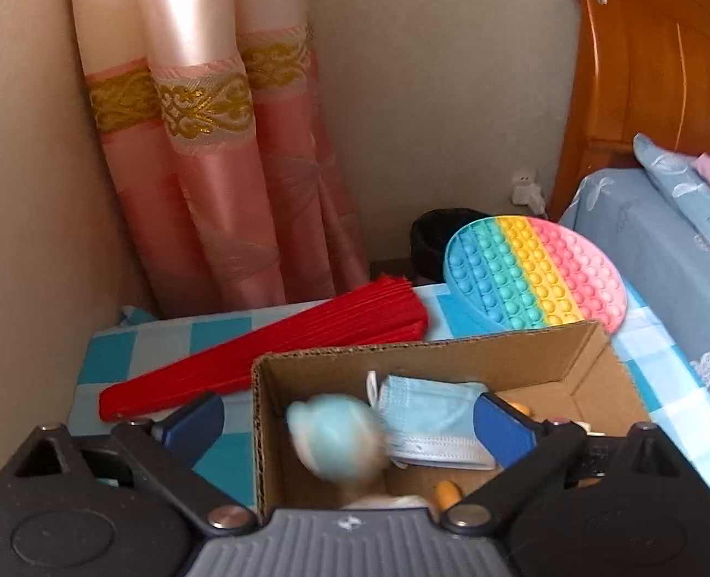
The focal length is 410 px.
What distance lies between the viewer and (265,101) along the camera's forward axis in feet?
1.29

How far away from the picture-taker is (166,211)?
0.42 meters

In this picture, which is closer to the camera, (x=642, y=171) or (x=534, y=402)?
(x=534, y=402)

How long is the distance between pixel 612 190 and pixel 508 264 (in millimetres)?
635

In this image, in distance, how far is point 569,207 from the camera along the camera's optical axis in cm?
94.4

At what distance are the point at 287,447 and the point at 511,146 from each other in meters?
1.05

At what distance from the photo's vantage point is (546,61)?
2.858 feet

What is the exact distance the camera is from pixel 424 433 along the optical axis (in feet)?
0.74

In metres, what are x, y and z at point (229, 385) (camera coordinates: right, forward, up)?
(-0.093, 0.289, -0.072)

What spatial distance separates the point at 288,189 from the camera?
470 mm

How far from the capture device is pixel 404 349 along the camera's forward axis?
236 millimetres

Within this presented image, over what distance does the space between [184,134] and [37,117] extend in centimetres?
14.2

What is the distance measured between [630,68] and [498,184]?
52.1cm

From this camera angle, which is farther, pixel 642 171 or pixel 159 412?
pixel 642 171

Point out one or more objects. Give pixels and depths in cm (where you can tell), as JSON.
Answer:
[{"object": "cardboard box", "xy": [425, 357], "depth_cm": 24.3}, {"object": "pale blue squishy toy", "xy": [336, 445], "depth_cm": 20.0}, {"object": "red folded fan", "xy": [266, 349]}]

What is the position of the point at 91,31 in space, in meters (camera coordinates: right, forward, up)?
(-0.256, 0.278, 0.255)

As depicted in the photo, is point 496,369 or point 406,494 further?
point 496,369

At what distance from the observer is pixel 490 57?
862 mm
